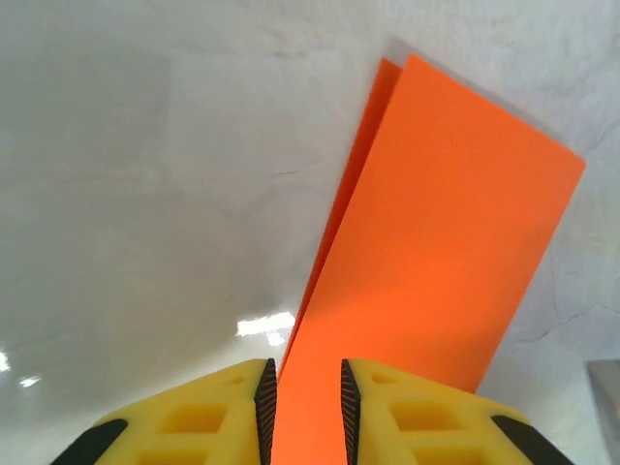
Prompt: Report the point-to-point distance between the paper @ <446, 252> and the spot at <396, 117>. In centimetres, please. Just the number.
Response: 5.1

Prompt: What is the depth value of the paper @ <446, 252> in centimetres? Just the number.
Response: 13.1

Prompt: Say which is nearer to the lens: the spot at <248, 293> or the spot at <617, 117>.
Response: spot at <248, 293>

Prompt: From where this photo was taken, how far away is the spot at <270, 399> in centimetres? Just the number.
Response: 9.2

